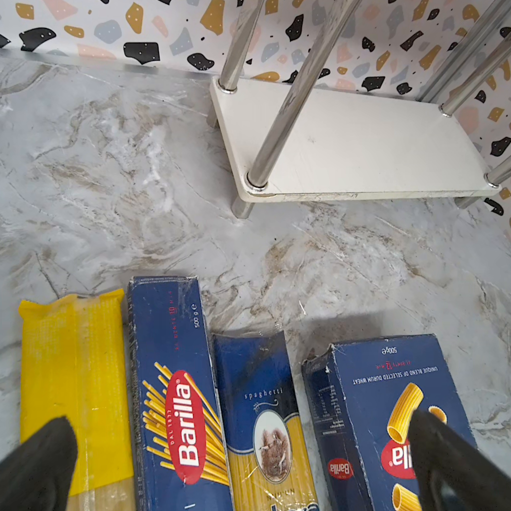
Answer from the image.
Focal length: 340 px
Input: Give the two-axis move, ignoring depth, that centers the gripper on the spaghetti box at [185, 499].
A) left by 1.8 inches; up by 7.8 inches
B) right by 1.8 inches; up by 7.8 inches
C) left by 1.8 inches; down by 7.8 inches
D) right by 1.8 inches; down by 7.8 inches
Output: C
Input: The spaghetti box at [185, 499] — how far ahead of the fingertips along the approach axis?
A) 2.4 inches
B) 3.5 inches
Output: B
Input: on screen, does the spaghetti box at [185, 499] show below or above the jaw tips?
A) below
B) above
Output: A
